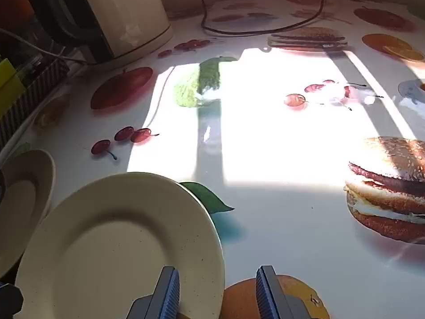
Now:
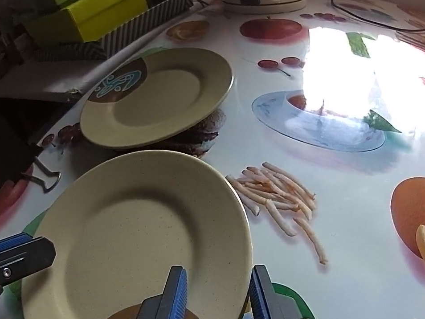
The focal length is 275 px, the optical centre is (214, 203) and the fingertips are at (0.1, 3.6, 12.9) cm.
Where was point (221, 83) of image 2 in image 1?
[45, 195]
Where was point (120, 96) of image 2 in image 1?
out of view
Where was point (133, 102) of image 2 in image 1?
out of view
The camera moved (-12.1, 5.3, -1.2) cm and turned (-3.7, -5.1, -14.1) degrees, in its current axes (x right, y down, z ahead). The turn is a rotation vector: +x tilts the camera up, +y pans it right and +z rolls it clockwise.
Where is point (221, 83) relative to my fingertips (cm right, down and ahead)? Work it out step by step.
In image 1: (45, 195)
Lens distortion: too large to triangulate
Estimated depth ~ 21.7 cm
Right of the camera ~ 0.6 cm
Down from the camera ~ -10.1 cm
Offset = (right, down, depth) - fingertips = (0.6, -10.1, 21.7) - (0.1, 3.6, 12.9) = (0.5, -13.7, 8.8) cm
Between the fingers? no
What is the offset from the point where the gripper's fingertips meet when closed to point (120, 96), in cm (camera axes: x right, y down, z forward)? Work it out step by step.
In image 1: out of view, so can't triangulate
Estimated depth ~ 25.0 cm
Right of the camera ~ -9.5 cm
Down from the camera ~ -10.7 cm
Offset = (right, down, depth) - fingertips = (-9.5, -10.7, 25.0) - (0.1, 3.6, 12.9) = (-9.6, -14.3, 12.1) cm
Between the fingers? no
